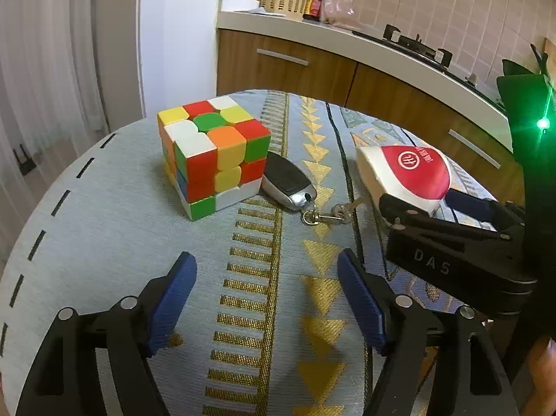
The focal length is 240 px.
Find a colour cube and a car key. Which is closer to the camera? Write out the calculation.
Colour cube: pixel (214, 146), depth ≈ 12.4 cm
Car key: pixel (286, 184), depth ≈ 17.3 cm
Compare the depths: 12.4 < 17.3
Answer: colour cube
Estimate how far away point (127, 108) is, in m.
0.560
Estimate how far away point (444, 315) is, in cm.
6.4
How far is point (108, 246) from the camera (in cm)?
12.7
